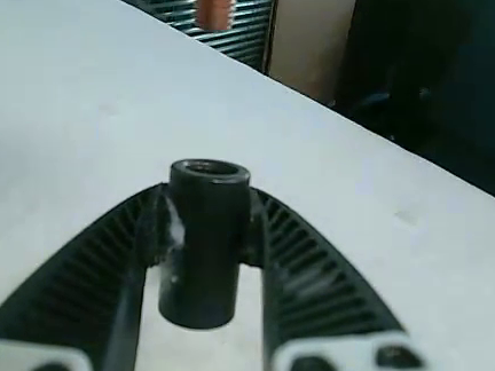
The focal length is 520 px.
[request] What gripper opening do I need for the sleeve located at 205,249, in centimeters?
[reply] I'd say 1.9 cm.
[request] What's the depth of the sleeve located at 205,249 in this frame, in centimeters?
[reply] Close to 12.0 cm.
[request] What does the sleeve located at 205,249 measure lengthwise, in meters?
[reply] around 0.041 m
